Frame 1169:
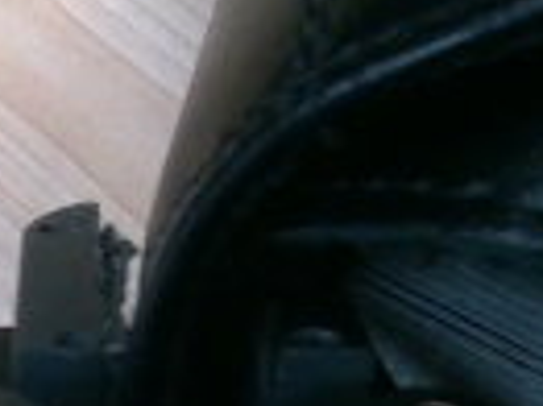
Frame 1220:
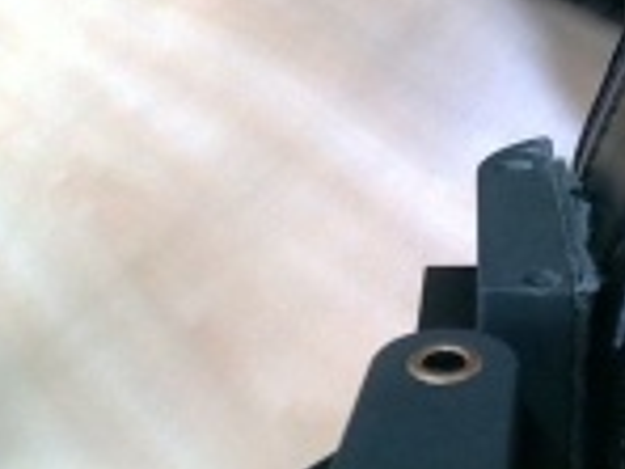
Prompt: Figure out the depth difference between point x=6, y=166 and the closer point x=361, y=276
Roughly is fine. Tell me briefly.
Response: by 125 millimeters

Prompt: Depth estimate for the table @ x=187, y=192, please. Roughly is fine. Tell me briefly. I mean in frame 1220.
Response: Depth: 425 millimeters.

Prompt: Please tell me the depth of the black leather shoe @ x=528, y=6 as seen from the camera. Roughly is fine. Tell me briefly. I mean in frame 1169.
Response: It's roughly 64 millimeters from the lens.

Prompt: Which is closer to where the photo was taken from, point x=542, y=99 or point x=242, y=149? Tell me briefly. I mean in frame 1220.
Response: That would be point x=542, y=99.

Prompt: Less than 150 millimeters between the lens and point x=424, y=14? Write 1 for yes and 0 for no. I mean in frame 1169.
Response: 1

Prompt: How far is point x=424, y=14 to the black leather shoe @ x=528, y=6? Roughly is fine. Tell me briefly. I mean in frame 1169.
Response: They're about 6 millimeters apart.

